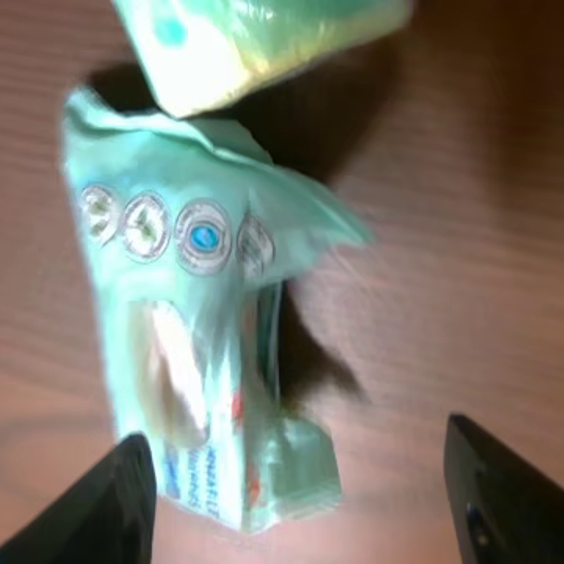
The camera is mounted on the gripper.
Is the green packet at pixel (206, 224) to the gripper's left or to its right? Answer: left
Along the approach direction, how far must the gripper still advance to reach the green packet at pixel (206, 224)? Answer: 2.7 cm
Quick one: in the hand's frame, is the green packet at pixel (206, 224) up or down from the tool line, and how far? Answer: 3.8 cm up
